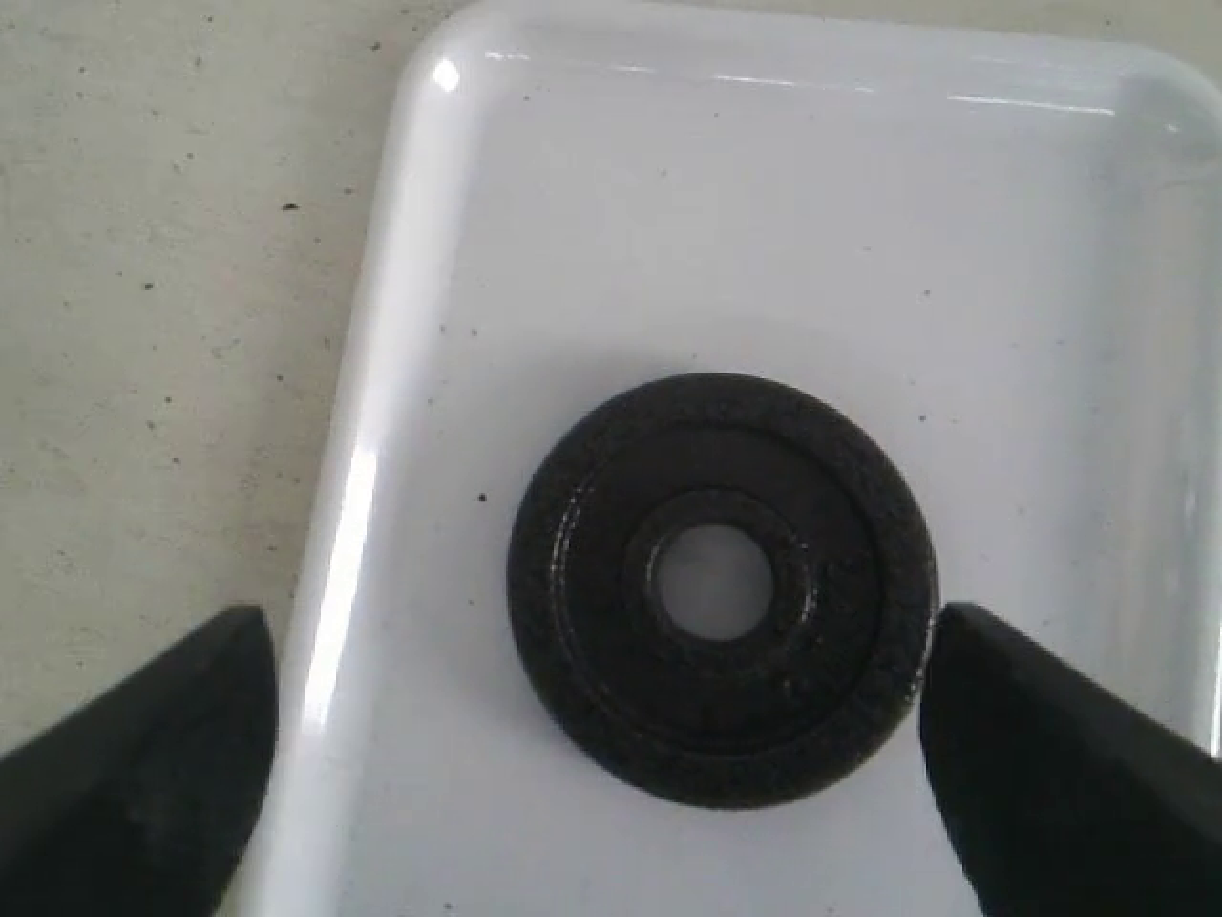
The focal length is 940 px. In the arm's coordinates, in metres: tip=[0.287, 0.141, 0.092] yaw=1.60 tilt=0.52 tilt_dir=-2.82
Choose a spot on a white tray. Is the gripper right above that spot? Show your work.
White tray: at (951, 234)
Spot straight below the gripper: (663, 620)
Gap right in the image ≈ 0.066 m
Gap up in the image ≈ 0.090 m
Image right, in the arm's axes = (cos(yaw), sin(yaw)) = (cos(1.60), sin(1.60)) = (-0.029, 1.000)
Image up, in the arm's axes = (-sin(yaw), cos(yaw)) = (-1.000, -0.029)
Move = gap right × image right + gap up × image up = 0.066 × (-0.029, 1.000) + 0.090 × (-1.000, -0.029) = (-0.092, 0.063) m
Target = tip + move = (0.287, 0.141) + (-0.092, 0.063) = (0.195, 0.204) m
Distance to move = √((-0.092)² + 0.063²) = 0.112 m
Lined up (within 0.02 m)? 0.112 ≥ 0.02, so no
